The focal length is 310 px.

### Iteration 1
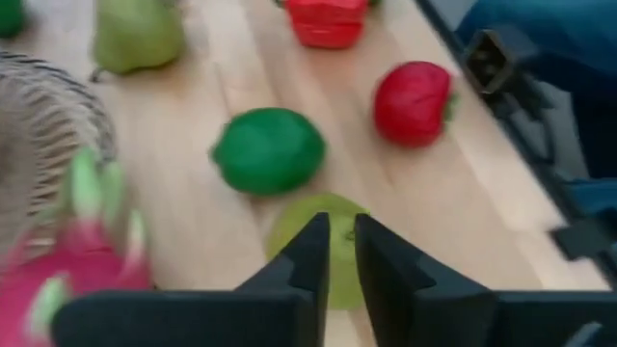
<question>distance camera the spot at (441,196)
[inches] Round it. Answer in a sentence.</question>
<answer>Along the camera's viewing axis, the spot at (441,196) is 10 in out.</answer>
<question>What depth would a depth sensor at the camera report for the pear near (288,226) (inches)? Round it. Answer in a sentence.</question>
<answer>By my estimate, the pear near (288,226) is 7 in from the camera.</answer>
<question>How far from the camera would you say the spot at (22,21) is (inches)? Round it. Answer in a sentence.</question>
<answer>The spot at (22,21) sits 14 in from the camera.</answer>
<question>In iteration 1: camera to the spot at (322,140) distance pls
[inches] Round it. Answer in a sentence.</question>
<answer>The depth of the spot at (322,140) is 10 in.</answer>

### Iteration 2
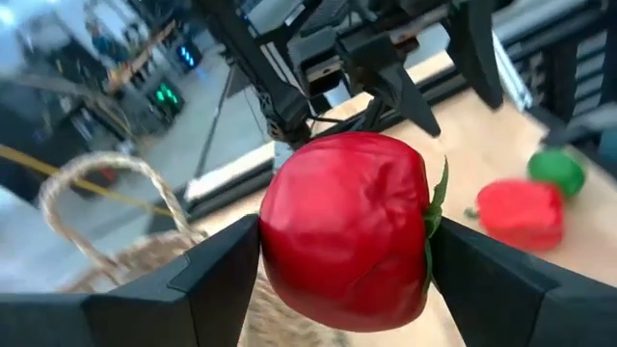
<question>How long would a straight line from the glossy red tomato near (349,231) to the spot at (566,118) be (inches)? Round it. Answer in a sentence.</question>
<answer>The actual distance between the glossy red tomato near (349,231) and the spot at (566,118) is close to 29 in.</answer>
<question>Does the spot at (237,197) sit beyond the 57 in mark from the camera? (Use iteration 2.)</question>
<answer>No</answer>

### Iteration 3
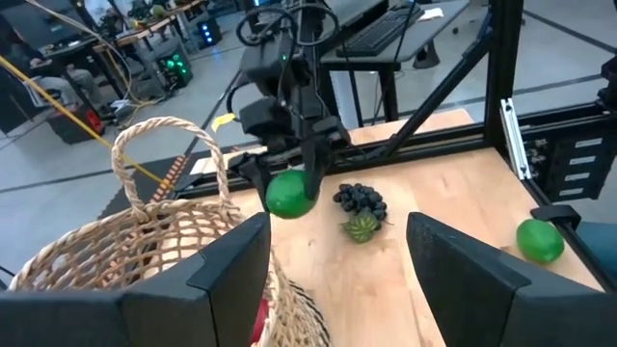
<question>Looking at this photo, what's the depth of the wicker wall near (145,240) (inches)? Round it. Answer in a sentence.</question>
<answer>In this image, the depth of the wicker wall near (145,240) is roughly 17 in.</answer>
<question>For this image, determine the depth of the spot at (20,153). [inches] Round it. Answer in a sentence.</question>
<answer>In camera coordinates, the spot at (20,153) has a depth of 165 in.</answer>
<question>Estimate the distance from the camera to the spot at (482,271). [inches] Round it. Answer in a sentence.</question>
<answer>From the viewpoint of this photo, the spot at (482,271) is 3 in away.</answer>
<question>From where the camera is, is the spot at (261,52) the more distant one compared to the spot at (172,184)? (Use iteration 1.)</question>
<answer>Yes</answer>
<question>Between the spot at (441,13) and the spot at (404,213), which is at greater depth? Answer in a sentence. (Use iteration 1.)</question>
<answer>Between the spot at (441,13) and the spot at (404,213), the greater distance from the camera belongs to the spot at (441,13).</answer>
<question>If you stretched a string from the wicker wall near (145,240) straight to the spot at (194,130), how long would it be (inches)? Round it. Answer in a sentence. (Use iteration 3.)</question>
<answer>Measured point to point, the wicker wall near (145,240) and the spot at (194,130) are 7 in apart.</answer>
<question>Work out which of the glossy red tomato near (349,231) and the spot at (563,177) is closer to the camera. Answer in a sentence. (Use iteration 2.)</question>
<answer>Measured from the camera, the closer of the glossy red tomato near (349,231) and the spot at (563,177) is the glossy red tomato near (349,231).</answer>
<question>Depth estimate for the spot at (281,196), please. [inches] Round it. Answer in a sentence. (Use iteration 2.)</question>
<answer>Along the camera's viewing axis, the spot at (281,196) is 4 in out.</answer>
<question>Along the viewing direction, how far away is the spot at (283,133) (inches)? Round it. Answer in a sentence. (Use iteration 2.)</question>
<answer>The spot at (283,133) appears at a camera distance of 24 in.</answer>
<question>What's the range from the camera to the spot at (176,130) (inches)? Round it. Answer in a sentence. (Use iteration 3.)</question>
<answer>The spot at (176,130) has a depth from the camera of 134 in.</answer>
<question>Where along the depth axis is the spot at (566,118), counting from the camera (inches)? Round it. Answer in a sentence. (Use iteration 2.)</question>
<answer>The estimated depth of the spot at (566,118) from the camera is 24 in.</answer>
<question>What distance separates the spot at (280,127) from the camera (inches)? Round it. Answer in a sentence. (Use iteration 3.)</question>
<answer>The depth at the spot at (280,127) is 16 in.</answer>
